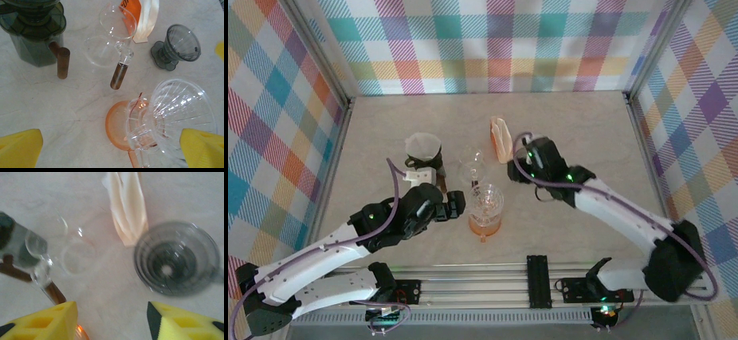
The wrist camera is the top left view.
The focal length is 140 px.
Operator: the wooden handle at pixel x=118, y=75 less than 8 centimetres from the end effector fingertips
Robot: Nope.
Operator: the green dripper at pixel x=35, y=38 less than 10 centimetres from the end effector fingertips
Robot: Nope.
